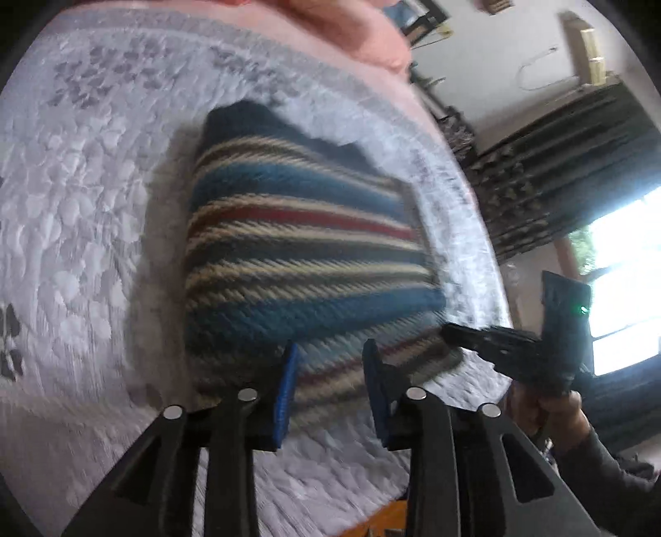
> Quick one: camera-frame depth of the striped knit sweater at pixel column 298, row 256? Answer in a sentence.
The distance between the camera and the striped knit sweater at pixel column 298, row 256 comes out to 0.167 m.
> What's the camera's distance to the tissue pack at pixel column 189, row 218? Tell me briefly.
I don't see any tissue pack in this image.
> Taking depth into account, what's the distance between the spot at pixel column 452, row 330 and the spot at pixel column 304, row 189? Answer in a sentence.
distance from the spot at pixel column 452, row 330 to the spot at pixel column 304, row 189 is roughly 0.206 m
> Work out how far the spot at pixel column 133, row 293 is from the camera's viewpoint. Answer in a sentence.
The photo places the spot at pixel column 133, row 293 at a depth of 0.133 m.
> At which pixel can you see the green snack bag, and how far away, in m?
I'd need a view that shows the green snack bag, and this one doesn't.
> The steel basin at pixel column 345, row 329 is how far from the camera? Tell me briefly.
There isn't a steel basin in this view.
